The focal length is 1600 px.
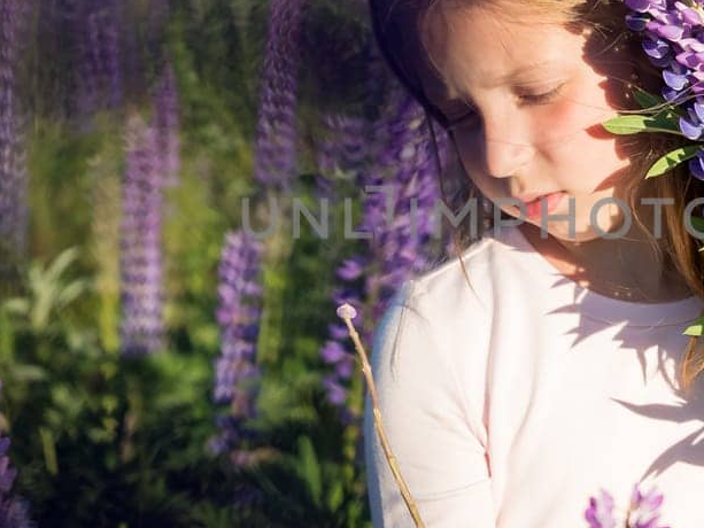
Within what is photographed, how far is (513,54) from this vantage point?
1689mm

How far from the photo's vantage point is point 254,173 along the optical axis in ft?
8.71

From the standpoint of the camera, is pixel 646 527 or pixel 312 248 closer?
pixel 646 527

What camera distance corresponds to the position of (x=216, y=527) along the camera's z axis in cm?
253

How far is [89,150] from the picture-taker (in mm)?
2593

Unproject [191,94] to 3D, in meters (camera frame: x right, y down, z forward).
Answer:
(-0.26, -0.28, 2.63)

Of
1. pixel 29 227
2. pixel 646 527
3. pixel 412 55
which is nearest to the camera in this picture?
pixel 646 527

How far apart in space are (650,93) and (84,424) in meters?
1.19

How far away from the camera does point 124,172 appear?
8.70ft

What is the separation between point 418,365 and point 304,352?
920 mm

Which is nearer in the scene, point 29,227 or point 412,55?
point 412,55

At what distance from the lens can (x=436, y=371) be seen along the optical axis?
181 centimetres

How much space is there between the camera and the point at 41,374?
249cm

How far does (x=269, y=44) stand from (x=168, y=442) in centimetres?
65

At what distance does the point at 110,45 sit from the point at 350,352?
1.98 ft

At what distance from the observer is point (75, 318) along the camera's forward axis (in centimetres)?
287

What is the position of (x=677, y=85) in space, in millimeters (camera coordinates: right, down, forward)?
(307, -169, 1484)

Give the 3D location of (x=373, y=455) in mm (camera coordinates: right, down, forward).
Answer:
(26, 219, 1846)

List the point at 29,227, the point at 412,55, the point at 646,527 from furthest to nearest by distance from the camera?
1. the point at 29,227
2. the point at 412,55
3. the point at 646,527

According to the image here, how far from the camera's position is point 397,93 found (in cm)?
248

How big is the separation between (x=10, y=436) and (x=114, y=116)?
0.56m

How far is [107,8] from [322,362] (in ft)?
2.26
